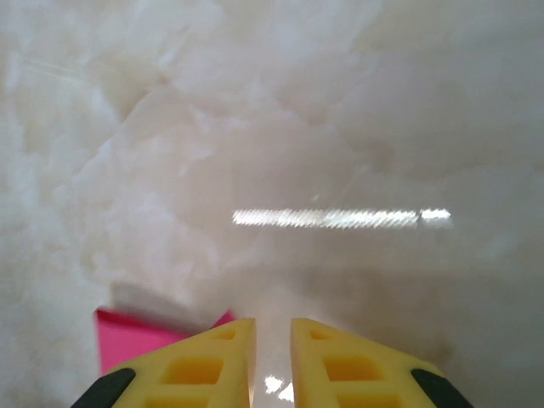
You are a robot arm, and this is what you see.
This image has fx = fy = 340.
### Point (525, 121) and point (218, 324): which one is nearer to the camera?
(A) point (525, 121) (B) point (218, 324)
A

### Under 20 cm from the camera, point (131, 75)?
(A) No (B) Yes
B

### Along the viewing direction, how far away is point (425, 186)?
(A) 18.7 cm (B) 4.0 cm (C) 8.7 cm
C

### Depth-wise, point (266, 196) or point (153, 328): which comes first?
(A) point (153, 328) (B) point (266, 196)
B

